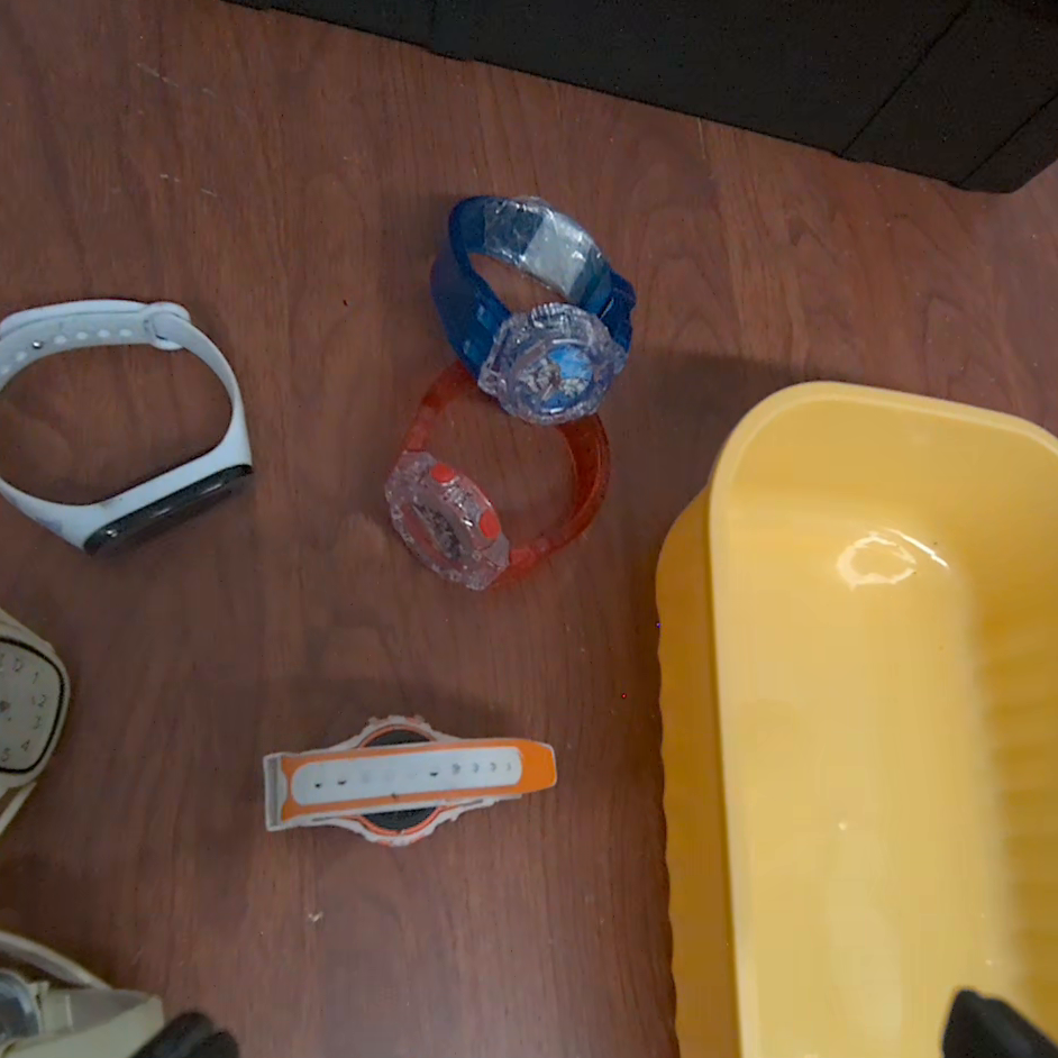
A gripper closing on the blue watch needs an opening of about 7 centimetres.
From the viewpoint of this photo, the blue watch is 22 centimetres away.
